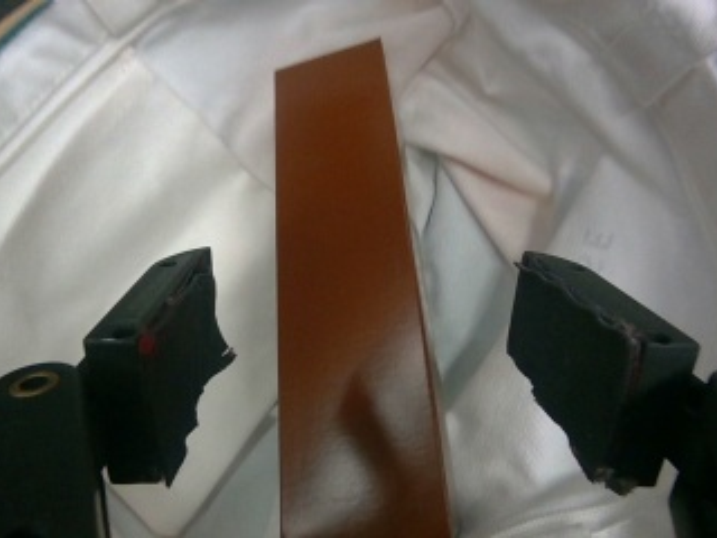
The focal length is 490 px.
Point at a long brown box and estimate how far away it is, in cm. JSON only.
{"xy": [364, 487], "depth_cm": 13.6}
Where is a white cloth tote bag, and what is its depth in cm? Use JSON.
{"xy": [88, 167], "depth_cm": 20.7}
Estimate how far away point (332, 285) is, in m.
0.164
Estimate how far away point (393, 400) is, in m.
0.143
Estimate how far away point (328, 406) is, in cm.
14.8
